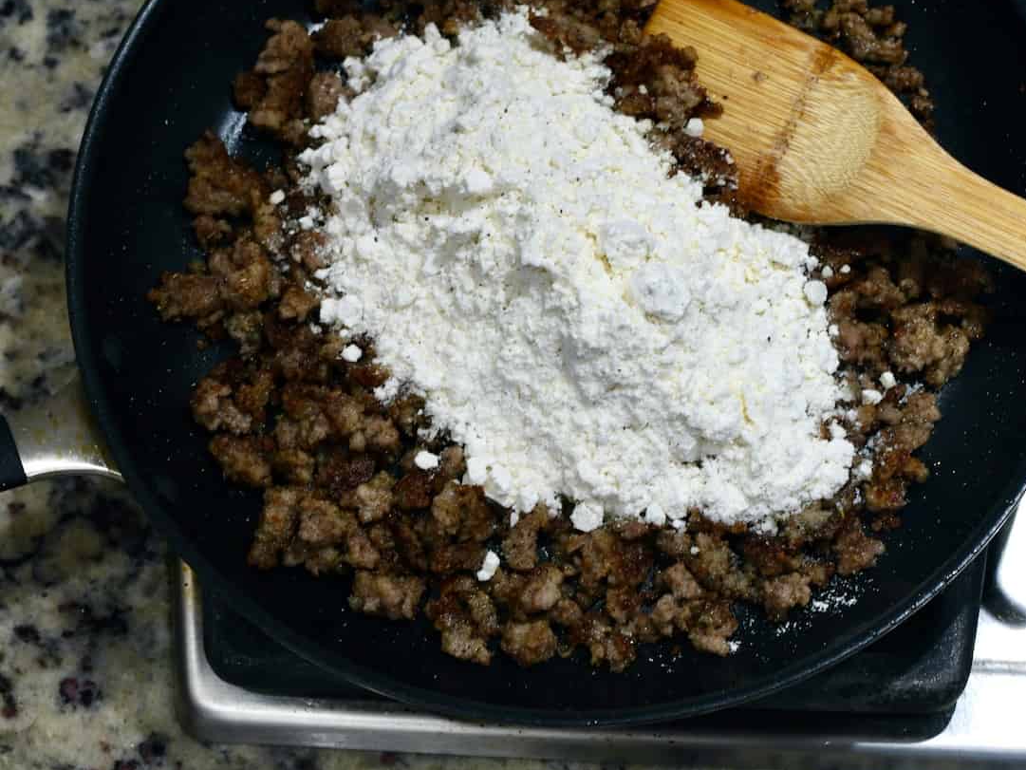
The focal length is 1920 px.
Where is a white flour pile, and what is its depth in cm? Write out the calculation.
Pixel: (569, 290)
Edge pixels: (346, 66), (811, 499)
Span in the image = √((811 − 346)² + (499 − 66)²) = 635 px
Real span ≈ 18.3 cm
Depth = focal length × real span / span in the image = 1920 × 18.3 / 635 = 55.3 cm
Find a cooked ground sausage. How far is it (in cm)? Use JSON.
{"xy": [372, 440], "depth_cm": 56.7}
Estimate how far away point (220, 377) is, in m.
0.579
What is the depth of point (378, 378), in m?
0.566
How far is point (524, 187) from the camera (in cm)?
54.4
